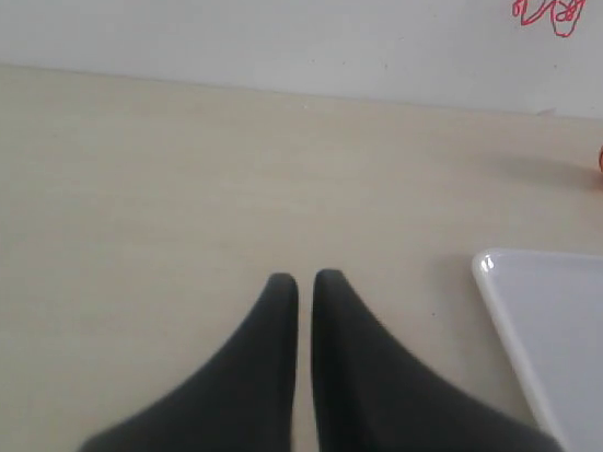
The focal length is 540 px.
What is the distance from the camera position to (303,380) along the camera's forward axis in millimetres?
337

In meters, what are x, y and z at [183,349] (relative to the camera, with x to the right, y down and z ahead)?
(-0.073, 0.076, 0.342)

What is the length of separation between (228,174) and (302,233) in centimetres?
11.1

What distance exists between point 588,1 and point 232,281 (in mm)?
523

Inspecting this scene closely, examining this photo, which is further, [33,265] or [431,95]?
[431,95]

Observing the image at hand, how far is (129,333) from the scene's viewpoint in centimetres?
34.9

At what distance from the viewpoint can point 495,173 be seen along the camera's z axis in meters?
0.56

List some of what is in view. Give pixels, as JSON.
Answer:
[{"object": "net", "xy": [554, 2]}]

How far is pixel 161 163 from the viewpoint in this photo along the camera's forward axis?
517 millimetres

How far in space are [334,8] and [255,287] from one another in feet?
1.25

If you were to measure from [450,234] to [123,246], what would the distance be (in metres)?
0.27

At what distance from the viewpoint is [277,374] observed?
0.248 feet

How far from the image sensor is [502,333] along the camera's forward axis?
372 millimetres

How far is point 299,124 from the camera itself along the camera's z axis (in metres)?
0.62

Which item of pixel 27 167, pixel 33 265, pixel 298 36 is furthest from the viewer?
pixel 298 36

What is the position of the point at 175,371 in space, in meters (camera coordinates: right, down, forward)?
(-0.075, 0.086, 0.328)

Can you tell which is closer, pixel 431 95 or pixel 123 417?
pixel 123 417

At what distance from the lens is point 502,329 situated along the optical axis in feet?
1.23
